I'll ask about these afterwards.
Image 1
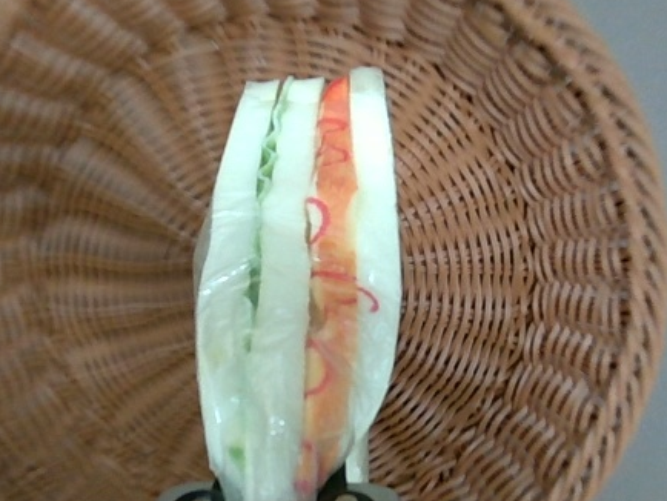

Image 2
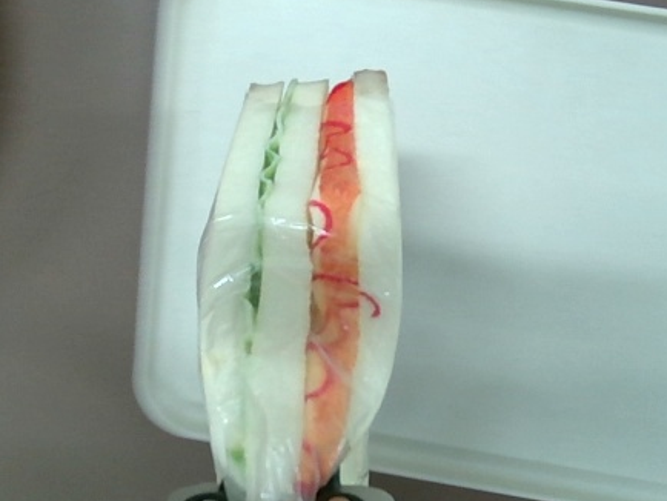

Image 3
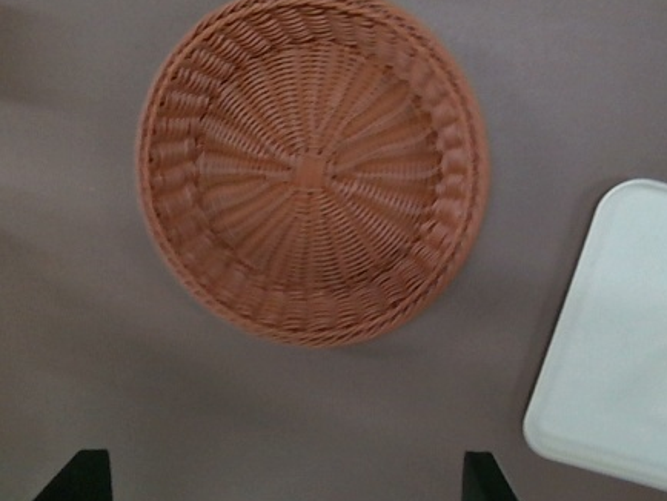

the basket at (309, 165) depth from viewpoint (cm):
52.5
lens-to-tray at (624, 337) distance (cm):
52.6
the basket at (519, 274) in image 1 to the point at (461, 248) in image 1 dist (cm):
2.8
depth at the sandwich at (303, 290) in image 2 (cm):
13.3
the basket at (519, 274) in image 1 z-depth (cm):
25.8
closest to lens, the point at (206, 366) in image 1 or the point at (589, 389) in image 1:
point at (206, 366) in image 1
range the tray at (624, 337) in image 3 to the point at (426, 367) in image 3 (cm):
17.8
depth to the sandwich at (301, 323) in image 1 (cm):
13.5
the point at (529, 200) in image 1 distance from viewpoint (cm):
25.3
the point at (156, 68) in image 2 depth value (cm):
31.6
